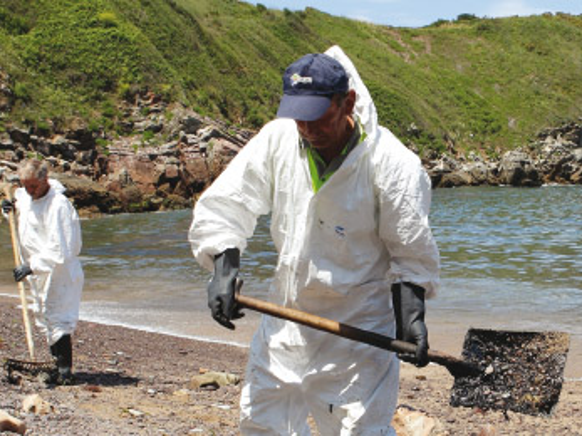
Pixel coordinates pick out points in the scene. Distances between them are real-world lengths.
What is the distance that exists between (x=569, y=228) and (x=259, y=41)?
46.5 meters

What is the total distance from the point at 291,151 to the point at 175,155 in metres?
38.1

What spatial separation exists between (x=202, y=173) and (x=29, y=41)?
1654 centimetres

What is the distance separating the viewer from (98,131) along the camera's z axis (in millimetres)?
42902

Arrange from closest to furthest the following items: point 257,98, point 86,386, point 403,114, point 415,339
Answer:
1. point 415,339
2. point 86,386
3. point 257,98
4. point 403,114

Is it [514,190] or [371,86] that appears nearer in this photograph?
[514,190]

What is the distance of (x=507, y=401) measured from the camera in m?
3.93

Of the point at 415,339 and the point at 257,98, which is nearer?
the point at 415,339

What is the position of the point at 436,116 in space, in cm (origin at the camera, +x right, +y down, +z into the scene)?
(1240, -863, 7542)

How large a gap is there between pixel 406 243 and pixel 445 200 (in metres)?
44.7

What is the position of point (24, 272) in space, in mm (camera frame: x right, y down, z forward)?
(-2069, 426, 7230)

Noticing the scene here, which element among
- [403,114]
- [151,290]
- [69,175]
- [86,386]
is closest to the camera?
[86,386]

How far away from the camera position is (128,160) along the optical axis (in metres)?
39.7

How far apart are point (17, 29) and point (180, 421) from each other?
4948 centimetres

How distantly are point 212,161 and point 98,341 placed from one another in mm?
31650

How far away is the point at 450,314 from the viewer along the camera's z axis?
12.2 m

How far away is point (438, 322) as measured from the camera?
37.7ft

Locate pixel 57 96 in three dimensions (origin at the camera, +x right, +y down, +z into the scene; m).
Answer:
(-11.33, -5.95, 45.17)

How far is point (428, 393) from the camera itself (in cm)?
742

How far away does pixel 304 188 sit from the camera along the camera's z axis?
3.15 m

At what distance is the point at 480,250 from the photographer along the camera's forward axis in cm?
2154

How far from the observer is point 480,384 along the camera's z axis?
395 cm

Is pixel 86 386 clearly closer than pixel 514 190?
Yes
